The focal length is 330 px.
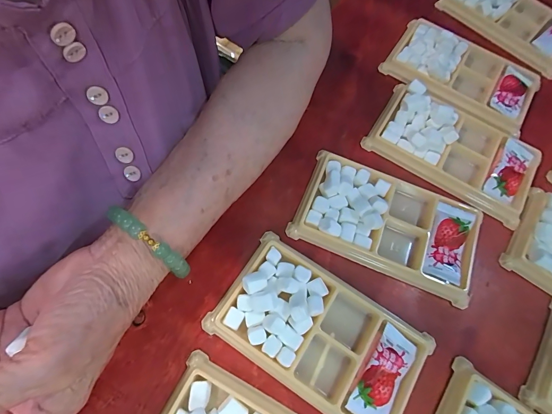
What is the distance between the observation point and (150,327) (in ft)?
0.720

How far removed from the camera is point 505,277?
25.2cm

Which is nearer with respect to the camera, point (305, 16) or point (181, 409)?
point (181, 409)

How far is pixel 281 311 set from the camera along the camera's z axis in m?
0.219

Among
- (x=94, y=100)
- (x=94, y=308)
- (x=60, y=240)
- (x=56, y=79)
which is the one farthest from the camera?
(x=60, y=240)

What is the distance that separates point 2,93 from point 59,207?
0.084 metres

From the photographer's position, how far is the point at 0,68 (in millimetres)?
163

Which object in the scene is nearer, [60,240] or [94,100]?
[94,100]

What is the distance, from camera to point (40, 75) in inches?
7.17

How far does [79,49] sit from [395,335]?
10.37 inches

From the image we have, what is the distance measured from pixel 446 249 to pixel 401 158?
8.1 centimetres

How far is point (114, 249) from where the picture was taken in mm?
189

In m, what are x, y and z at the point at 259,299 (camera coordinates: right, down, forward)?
(-0.011, 0.060, 0.215)

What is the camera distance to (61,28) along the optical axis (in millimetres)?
172

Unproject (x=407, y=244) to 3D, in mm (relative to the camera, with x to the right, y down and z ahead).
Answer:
(101, 29, 254)

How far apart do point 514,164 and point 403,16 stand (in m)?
0.193

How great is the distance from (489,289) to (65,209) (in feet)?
1.036

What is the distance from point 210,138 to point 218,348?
0.139m

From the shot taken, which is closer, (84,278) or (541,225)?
(84,278)

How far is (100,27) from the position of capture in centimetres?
18.5

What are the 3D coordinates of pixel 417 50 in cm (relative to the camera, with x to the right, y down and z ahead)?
(13.3, -14.8, 30.9)

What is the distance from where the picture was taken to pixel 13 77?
6.66 inches

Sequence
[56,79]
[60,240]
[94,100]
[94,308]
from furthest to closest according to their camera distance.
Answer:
[60,240], [94,100], [56,79], [94,308]
